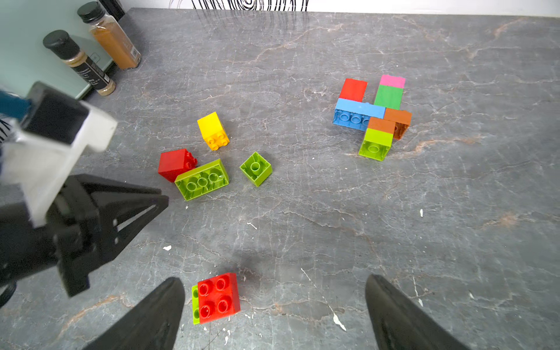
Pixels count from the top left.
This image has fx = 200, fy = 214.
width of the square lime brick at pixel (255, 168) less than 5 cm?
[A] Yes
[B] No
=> A
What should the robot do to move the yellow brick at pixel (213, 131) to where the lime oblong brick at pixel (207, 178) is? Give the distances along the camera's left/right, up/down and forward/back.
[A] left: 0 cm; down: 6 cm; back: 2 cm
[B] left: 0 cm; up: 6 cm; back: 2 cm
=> A
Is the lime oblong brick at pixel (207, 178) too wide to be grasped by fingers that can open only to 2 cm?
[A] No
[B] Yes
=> B
